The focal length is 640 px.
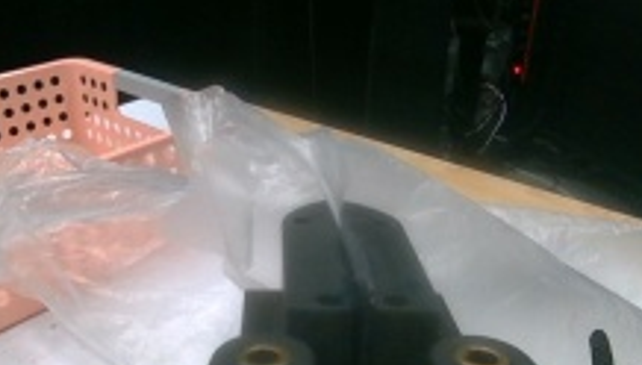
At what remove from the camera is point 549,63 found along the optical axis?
6.363ft

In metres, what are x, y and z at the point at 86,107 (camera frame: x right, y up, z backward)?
(-0.199, 0.063, -0.540)

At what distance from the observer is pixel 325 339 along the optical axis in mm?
80

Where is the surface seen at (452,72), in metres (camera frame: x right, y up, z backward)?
(0.375, 0.315, -1.910)

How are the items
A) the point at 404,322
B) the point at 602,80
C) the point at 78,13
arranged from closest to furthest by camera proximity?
the point at 404,322 < the point at 78,13 < the point at 602,80

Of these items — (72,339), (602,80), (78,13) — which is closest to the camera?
(72,339)

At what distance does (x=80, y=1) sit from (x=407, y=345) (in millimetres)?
1470

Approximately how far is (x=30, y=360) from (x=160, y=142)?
0.470 ft

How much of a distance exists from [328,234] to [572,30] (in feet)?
6.312

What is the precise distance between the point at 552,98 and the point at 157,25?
1.149 m

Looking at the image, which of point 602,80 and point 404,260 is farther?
point 602,80

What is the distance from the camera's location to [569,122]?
1.912m

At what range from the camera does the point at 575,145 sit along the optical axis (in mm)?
1905

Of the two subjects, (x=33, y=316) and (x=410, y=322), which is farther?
(x=33, y=316)

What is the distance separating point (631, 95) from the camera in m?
1.727

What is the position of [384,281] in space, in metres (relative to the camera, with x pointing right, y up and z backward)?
(0.008, -0.013, -0.085)

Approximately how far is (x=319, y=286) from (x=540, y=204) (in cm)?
44.6

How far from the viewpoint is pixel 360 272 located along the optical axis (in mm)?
89

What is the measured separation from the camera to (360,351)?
8.0cm

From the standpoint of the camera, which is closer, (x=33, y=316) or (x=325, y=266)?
(x=325, y=266)

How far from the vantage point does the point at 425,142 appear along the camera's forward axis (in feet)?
5.970

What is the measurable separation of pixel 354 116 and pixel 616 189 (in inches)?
30.37

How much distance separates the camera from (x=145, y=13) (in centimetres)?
153.9
